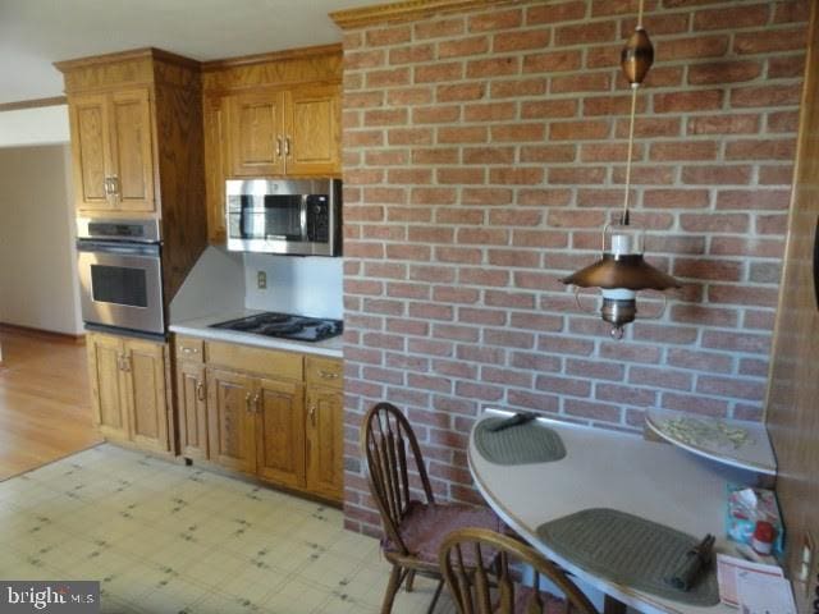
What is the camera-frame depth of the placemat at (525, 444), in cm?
172.9
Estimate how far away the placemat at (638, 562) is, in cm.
119.6
